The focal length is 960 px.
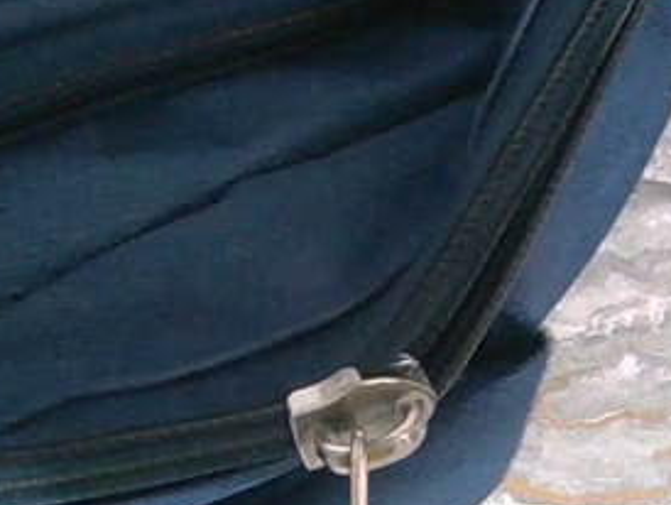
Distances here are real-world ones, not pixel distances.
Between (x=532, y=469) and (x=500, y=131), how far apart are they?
0.102 meters

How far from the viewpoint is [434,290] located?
0.113m

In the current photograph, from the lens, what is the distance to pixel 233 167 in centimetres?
19.9

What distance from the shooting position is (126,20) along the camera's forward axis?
196mm

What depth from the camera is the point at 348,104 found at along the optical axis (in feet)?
0.682

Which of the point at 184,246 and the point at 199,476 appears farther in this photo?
the point at 184,246

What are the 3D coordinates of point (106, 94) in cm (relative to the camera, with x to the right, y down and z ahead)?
(-4.6, -3.1, 19.8)

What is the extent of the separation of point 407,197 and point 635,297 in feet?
0.192

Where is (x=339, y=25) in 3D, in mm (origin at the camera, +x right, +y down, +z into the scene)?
(1, -48, 214)

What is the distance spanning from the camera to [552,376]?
207 millimetres

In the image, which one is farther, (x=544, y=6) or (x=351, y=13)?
(x=351, y=13)

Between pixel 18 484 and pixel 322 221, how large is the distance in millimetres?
102

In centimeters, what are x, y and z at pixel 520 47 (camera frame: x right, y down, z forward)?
(2.4, -2.6, 12.7)

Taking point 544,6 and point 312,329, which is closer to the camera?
point 544,6

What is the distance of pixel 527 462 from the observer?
20.0 centimetres

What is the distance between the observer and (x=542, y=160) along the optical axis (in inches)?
4.69

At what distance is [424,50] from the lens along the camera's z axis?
8.48 inches

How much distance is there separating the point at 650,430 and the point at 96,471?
0.138 metres

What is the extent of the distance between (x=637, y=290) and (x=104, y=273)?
4.63 inches

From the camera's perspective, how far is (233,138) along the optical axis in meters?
0.201
